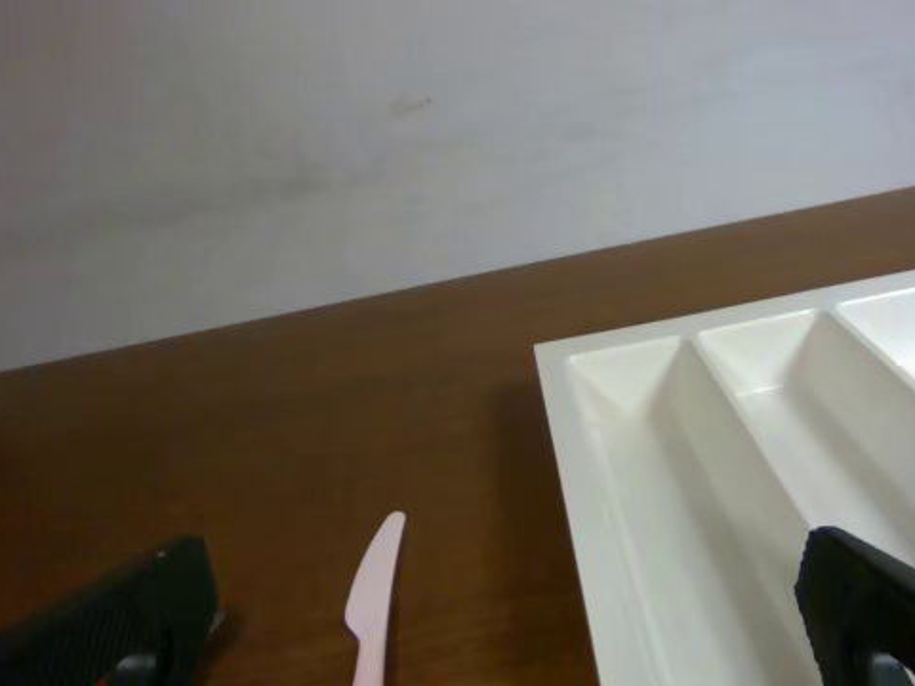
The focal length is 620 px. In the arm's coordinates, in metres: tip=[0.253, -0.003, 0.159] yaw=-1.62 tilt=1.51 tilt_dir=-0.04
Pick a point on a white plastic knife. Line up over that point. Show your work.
White plastic knife: pixel (372, 601)
Going straight down, the gripper lands: below the image
Error right in the image ≈ -0.099 m
Error up in the image ≈ 0.135 m
Image right, in the arm's axes = (cos(yaw), sin(yaw)) = (cos(-1.62), sin(-1.62)) = (-0.049, -0.999)
Image up, in the arm's axes = (-sin(yaw), cos(yaw)) = (0.999, -0.049)
Move = error right · image right + error up · image up = -0.099 · (-0.049, -0.999) + 0.135 · (0.999, -0.049) = (0.140, 0.092) m
Goal = tip + move = (0.253, -0.003) + (0.140, 0.092) = (0.393, 0.089) m
Length of the move = √(0.140² + 0.092²) = 0.168 m
Lined up to begin with (within 0.02 m)? 0.168 ≥ 0.02, so no
